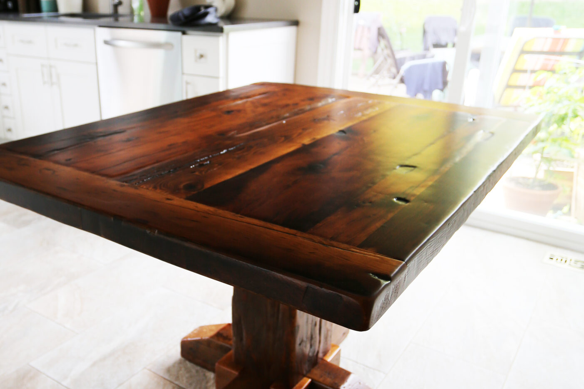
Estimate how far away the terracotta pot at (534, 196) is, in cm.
284.4
